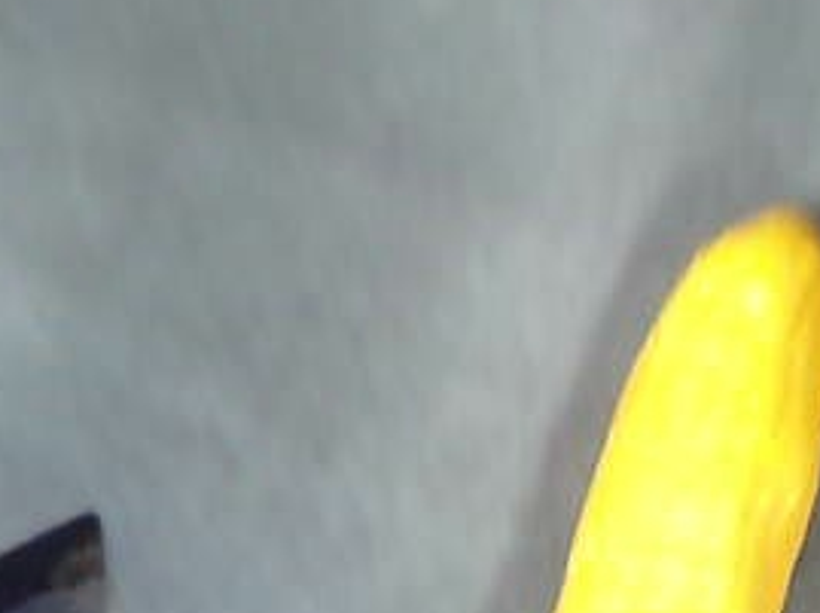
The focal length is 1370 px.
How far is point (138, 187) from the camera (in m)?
0.33
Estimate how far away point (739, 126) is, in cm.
29.0
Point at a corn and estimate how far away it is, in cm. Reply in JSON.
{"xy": [687, 571], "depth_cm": 23.9}
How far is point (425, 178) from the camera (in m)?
0.31
